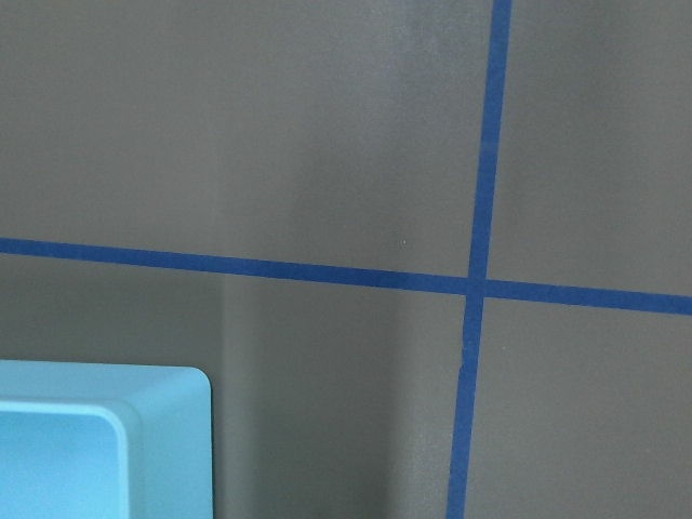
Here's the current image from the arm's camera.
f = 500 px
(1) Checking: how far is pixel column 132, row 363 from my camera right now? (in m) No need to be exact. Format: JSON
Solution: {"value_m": 0.31}
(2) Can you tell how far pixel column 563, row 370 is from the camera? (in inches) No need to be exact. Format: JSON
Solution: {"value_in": 11}
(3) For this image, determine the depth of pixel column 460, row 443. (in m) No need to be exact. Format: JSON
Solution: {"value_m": 0.29}
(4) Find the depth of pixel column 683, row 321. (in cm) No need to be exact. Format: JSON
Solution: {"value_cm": 27}
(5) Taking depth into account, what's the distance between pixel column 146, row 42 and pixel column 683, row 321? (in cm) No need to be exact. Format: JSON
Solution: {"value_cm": 35}
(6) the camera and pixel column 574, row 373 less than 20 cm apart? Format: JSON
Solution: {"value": false}
